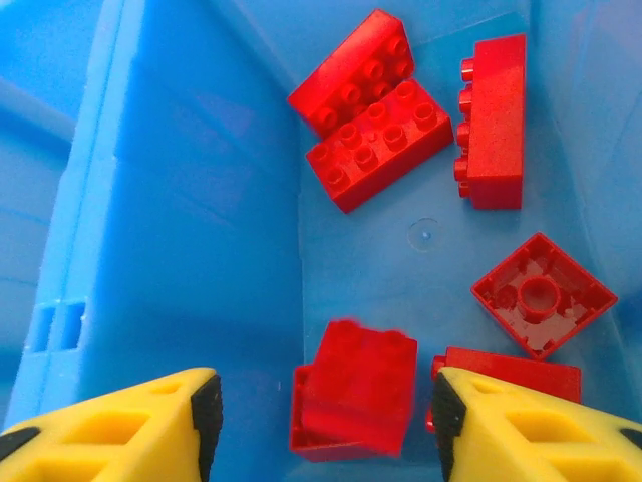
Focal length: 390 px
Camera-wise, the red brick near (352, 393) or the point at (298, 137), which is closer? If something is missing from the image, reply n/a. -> red brick near (352, 393)
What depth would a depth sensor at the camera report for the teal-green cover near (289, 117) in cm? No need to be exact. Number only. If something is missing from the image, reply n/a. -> n/a
